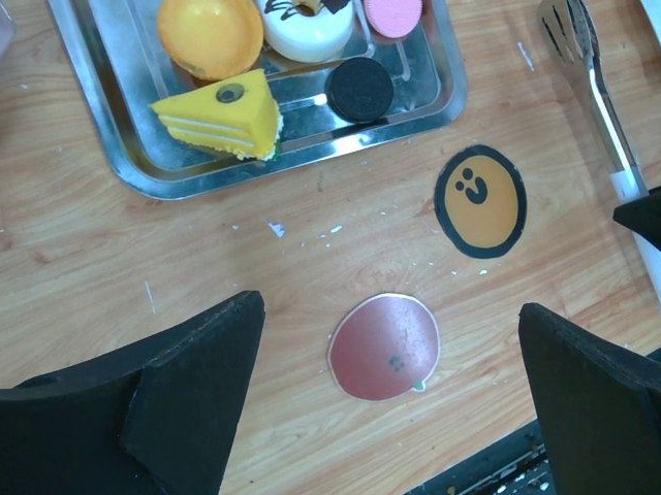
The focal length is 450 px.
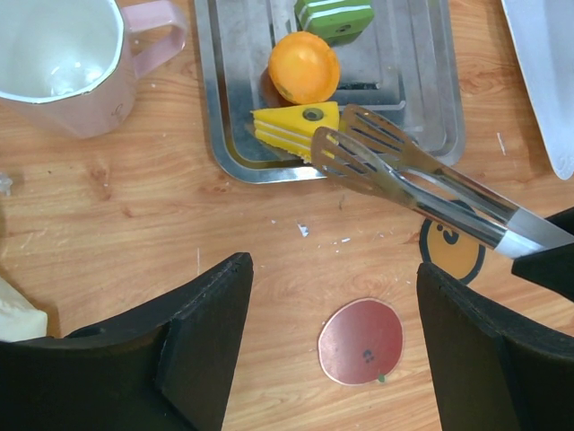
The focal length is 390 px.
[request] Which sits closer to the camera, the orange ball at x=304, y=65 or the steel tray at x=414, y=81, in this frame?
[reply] The orange ball
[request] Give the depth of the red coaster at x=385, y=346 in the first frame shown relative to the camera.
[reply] About 0.340 meters
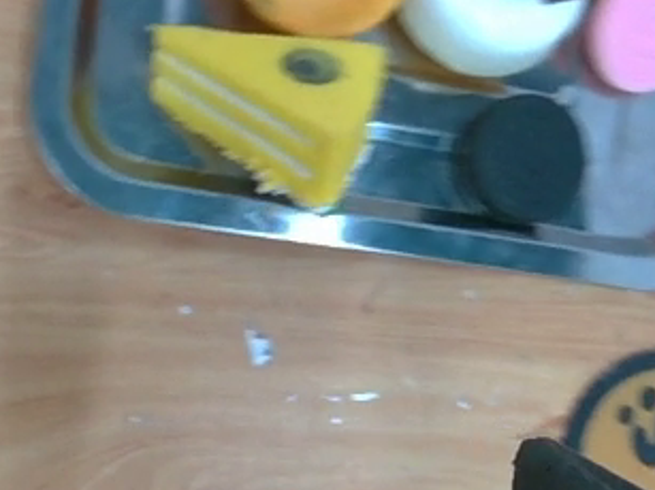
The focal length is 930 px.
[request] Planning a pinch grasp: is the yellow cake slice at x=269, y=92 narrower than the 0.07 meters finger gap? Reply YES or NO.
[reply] YES
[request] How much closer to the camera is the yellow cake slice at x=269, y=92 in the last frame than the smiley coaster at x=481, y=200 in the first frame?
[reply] 0.091 meters
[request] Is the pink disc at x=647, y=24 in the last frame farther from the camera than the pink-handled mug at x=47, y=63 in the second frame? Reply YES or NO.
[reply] YES
